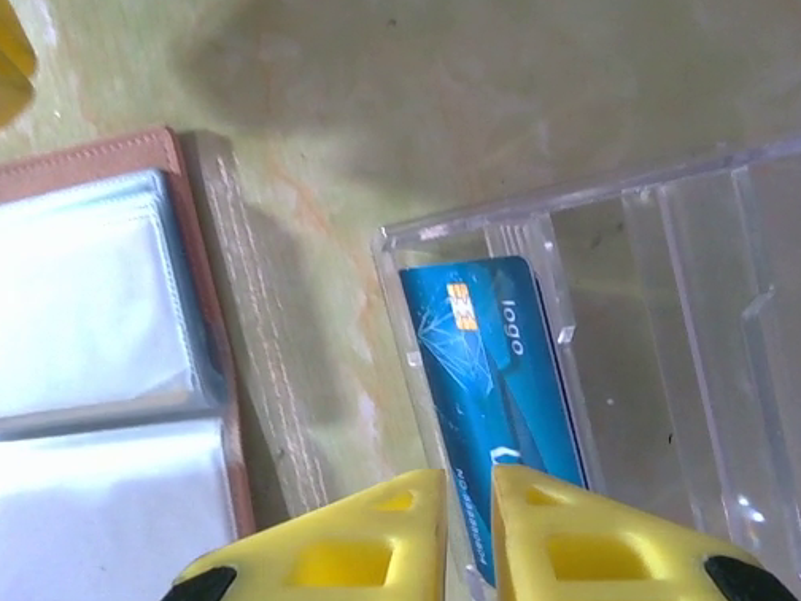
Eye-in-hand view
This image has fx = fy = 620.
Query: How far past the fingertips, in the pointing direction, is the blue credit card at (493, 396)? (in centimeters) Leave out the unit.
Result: 4.4
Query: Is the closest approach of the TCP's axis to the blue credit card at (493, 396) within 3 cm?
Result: yes
